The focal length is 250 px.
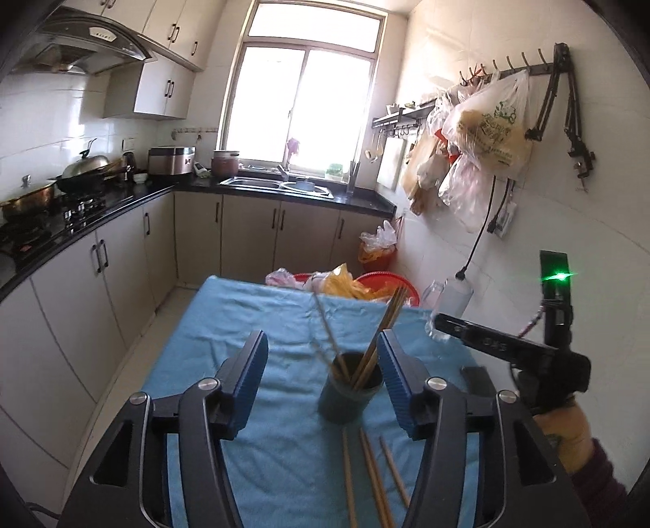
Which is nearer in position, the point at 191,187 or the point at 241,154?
the point at 191,187

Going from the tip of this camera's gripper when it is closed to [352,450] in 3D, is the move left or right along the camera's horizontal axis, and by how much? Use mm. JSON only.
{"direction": "right", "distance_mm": 45}

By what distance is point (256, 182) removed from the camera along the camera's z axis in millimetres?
1654

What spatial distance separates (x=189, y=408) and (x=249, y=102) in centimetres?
223.1

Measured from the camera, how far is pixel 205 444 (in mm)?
53

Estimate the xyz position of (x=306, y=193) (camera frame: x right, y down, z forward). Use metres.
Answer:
(-0.109, -0.495, 1.541)

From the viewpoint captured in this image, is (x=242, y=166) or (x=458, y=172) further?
(x=242, y=166)

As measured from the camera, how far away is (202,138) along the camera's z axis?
166.6cm

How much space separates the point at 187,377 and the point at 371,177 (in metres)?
1.87

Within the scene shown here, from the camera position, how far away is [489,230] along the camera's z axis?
0.65 metres

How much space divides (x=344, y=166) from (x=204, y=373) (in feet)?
6.32

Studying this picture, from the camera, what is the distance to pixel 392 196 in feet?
5.12

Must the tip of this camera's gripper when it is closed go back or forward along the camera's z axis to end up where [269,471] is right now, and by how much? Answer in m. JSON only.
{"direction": "forward", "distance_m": 0.120}

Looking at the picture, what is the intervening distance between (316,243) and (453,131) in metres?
1.13

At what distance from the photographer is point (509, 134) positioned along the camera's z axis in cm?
44.1

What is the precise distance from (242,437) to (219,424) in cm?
30.1

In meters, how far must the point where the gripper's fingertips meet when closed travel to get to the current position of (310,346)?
0.39

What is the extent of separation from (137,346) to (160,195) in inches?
35.05

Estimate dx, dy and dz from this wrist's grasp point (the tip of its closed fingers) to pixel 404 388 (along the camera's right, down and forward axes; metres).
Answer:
(0.031, 0.010, -0.047)

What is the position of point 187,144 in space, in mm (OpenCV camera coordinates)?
(-1131, -1053, 1665)

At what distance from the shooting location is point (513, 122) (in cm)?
41.7

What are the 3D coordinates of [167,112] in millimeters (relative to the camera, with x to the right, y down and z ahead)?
(-1116, -1140, 1266)

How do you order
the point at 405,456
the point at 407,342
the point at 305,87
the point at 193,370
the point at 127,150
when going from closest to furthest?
the point at 405,456, the point at 193,370, the point at 407,342, the point at 127,150, the point at 305,87

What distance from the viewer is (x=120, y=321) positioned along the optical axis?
0.94m

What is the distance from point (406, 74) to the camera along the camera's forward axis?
1378 mm

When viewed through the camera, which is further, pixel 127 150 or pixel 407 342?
pixel 127 150

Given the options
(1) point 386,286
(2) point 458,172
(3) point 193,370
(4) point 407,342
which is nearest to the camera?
(3) point 193,370
